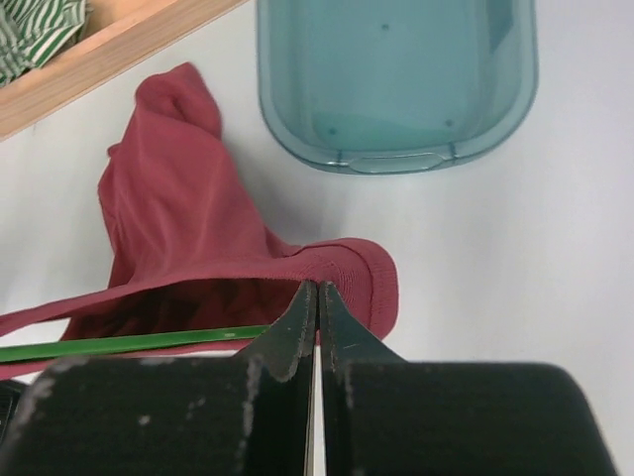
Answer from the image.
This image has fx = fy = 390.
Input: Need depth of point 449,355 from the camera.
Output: Roughly 15.8in
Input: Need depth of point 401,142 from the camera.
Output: Roughly 16.8in
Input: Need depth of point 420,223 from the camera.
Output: Roughly 16.4in
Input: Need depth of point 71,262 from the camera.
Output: Roughly 18.7in
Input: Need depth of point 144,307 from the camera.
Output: Roughly 15.2in
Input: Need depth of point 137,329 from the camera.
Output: Roughly 15.1in
